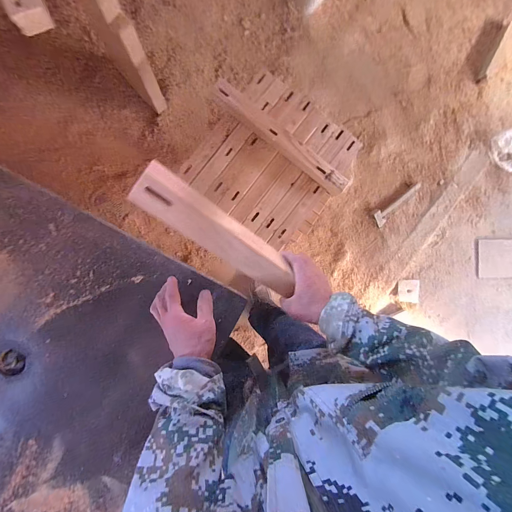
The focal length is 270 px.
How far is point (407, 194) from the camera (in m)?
1.414
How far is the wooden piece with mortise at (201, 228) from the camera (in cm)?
43.1
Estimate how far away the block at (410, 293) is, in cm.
151.5
